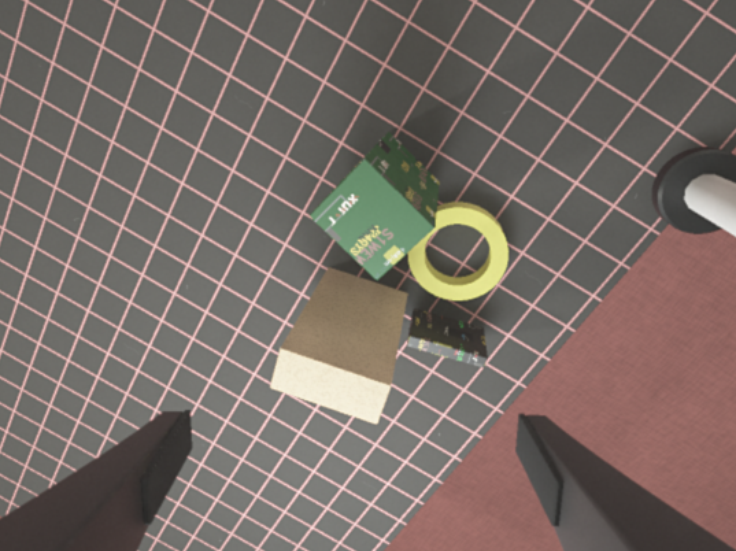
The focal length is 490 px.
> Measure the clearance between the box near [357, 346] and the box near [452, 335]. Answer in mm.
About 13 mm
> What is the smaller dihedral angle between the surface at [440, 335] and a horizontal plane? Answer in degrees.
About 90°
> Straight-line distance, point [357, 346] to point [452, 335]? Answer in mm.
About 148 mm
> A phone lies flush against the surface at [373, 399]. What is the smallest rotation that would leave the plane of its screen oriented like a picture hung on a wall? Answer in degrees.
About 90°
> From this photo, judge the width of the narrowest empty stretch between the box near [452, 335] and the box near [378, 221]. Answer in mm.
About 113 mm
